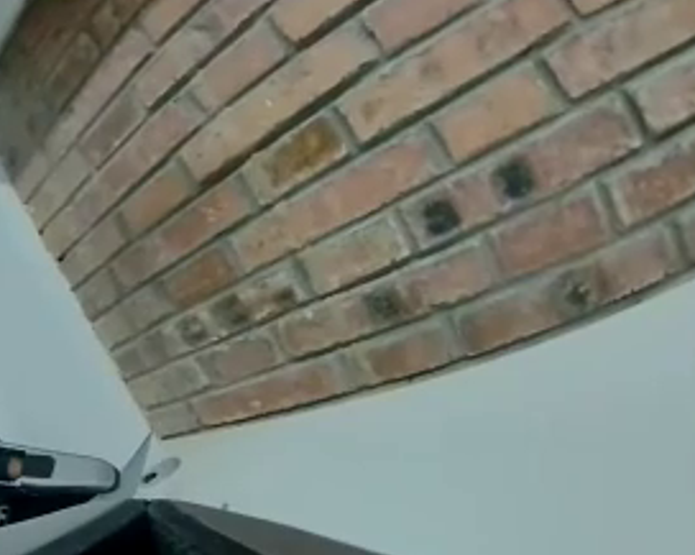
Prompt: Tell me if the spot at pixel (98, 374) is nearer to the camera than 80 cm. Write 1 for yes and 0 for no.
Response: 1

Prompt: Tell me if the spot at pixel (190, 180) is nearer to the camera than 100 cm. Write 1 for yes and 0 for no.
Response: 1

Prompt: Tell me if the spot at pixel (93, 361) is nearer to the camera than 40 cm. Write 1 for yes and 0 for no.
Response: 0

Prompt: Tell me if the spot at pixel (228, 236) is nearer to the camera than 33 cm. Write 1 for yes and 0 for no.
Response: 0

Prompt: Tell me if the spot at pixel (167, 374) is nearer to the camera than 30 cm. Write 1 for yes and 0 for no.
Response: 0

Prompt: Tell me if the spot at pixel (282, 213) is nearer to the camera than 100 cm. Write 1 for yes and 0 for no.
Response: 1

